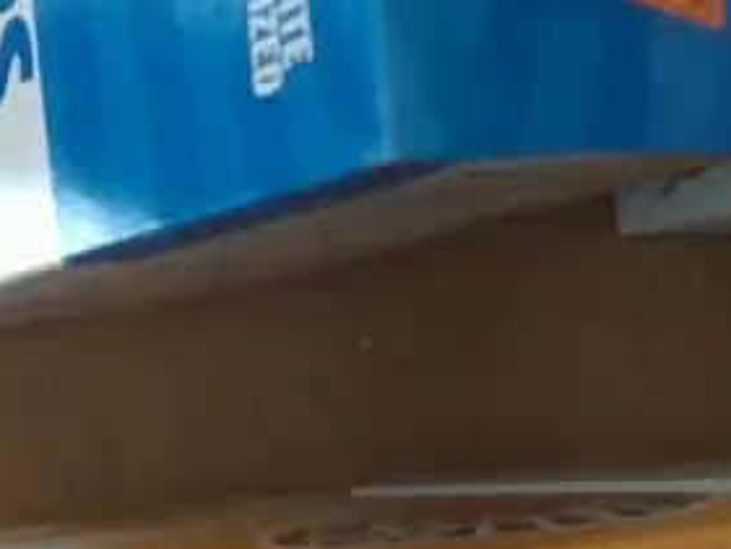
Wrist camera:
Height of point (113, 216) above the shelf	15.2 cm
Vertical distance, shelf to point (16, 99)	12.5 cm
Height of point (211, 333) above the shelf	0.0 cm
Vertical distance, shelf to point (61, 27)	14.2 cm
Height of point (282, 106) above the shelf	19.5 cm
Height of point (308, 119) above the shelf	19.9 cm
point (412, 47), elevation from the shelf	21.4 cm
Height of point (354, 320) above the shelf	0.0 cm
